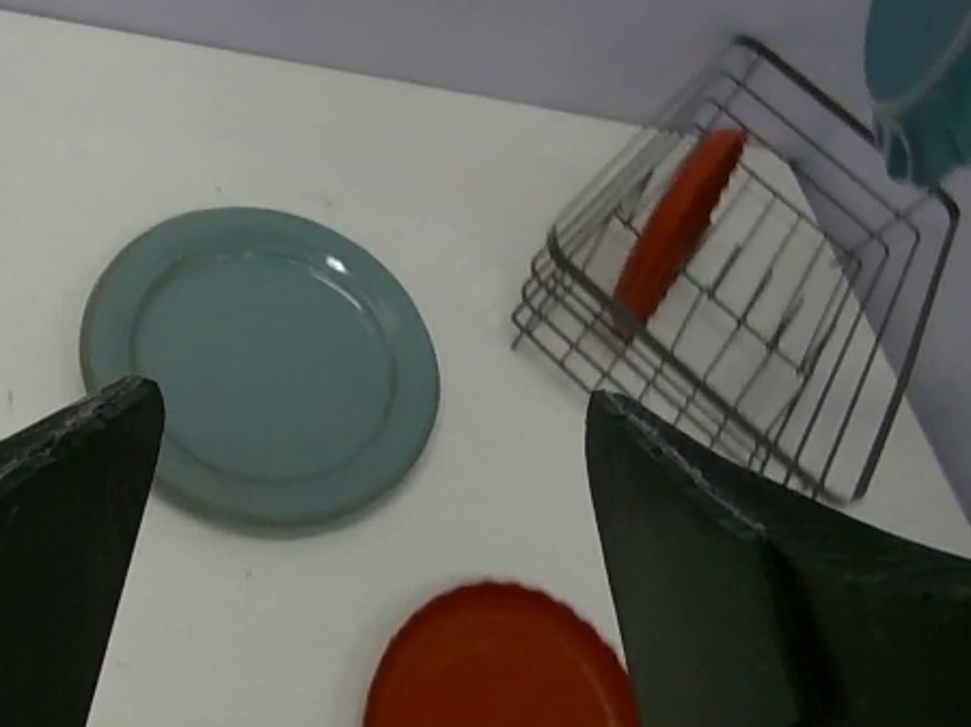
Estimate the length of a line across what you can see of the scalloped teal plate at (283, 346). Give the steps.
True size ≈ 21.8 cm
Opposite edges: (164, 222), (366, 507)
Size in pixels = √((366 - 164)² + (507 - 222)²) = 349 px
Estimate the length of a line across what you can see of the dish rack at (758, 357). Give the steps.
True size ≈ 34.0 cm
Opposite edges: (594, 179), (922, 334)
Size in pixels = √((922 - 594)² + (334 - 179)²) = 363 px
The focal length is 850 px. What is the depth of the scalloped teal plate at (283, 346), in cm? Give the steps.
Distance = focal length · true size / size in pixels = 850 · 21.8 / 349 = 53.1 cm
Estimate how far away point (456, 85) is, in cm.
74.8
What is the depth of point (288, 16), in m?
0.659
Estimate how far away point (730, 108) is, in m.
0.825
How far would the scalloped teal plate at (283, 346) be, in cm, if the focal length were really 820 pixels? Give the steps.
Distance = focal length · true size / size in pixels = 820 · 21.8 / 349 = 51.2 cm
